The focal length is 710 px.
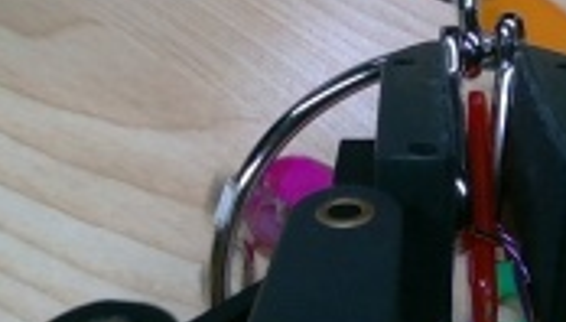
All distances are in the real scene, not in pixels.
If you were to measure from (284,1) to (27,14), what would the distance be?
0.223 feet

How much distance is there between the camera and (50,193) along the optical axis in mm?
177

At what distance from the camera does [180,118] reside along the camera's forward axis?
0.586 feet

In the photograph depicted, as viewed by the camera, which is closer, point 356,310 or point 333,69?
point 356,310

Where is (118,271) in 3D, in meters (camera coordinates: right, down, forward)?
(-0.034, 0.023, 0.167)

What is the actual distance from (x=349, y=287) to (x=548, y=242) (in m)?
0.03

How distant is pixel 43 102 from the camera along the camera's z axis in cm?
18.7

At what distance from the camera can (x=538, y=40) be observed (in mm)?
167

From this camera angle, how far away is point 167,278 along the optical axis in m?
0.16

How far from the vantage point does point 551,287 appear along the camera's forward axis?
7.8 centimetres

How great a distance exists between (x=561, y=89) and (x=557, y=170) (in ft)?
0.06

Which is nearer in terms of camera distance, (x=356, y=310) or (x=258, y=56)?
(x=356, y=310)

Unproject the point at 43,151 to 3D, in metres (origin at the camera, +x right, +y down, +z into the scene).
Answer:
(-0.055, -0.003, 0.182)

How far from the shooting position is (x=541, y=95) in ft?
0.28

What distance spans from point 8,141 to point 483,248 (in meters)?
0.13

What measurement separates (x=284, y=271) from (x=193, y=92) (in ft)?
0.39

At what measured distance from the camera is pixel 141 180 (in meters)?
0.17

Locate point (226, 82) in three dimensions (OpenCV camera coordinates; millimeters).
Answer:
(-13, -20, 181)

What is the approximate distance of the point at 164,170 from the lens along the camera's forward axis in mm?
174
